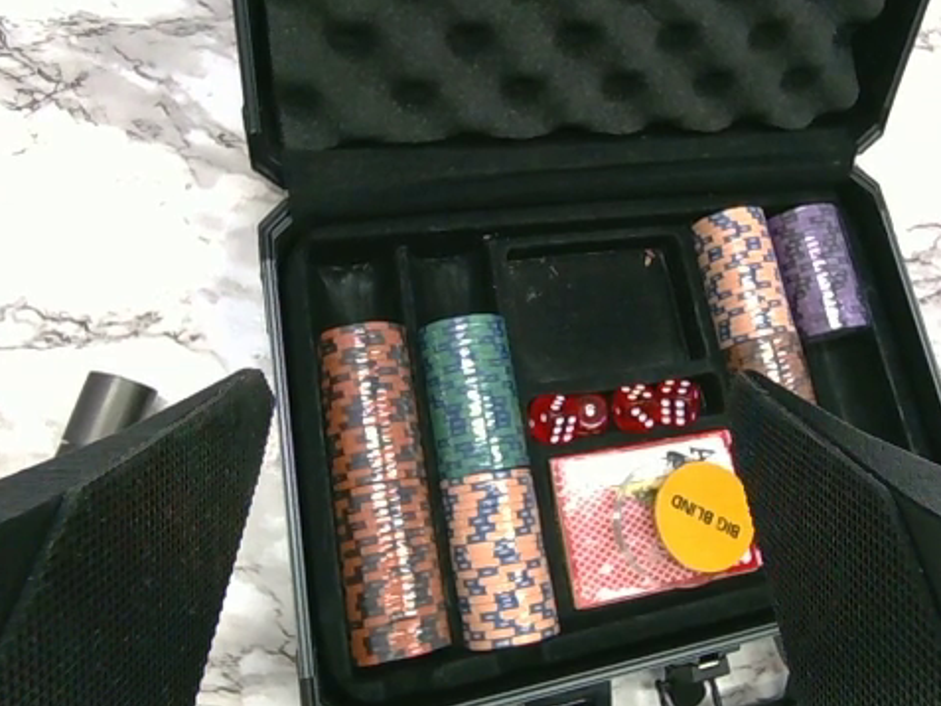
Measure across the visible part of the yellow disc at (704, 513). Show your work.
True size ≈ 4.7 cm
Opposite edges: (704, 462), (704, 570)
Size in the image = 570 − 462 = 108 px
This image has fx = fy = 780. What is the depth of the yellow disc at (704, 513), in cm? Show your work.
Distance = focal length × true size ÷ size in the image = 780 × 4.7 ÷ 108 = 33.9 cm
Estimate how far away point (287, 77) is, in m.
0.32
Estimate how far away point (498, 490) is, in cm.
31.9
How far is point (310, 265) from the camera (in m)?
0.35
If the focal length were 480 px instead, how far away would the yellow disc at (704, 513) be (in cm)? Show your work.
Distance = focal length × true size ÷ size in the image = 480 × 4.7 ÷ 108 = 20.9 cm
